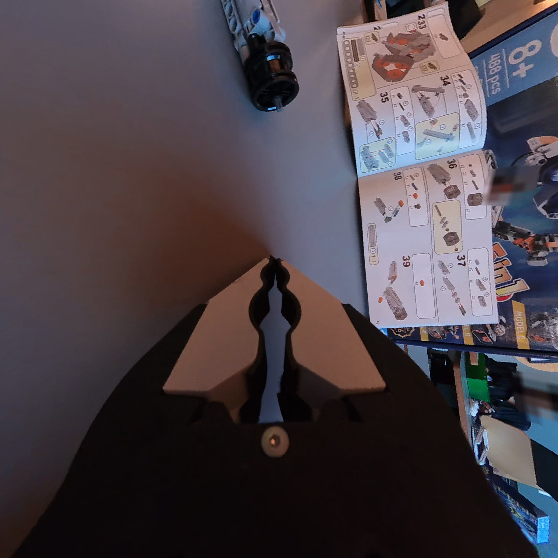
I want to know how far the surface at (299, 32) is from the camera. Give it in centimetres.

about 21.2 cm

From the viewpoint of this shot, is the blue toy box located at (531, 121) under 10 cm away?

nope

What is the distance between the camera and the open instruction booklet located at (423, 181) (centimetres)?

about 25.7 cm

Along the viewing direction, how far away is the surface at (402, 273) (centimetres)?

about 26.1 cm

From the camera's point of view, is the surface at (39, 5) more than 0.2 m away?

nope

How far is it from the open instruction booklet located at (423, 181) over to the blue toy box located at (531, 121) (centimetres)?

about 9.9 cm

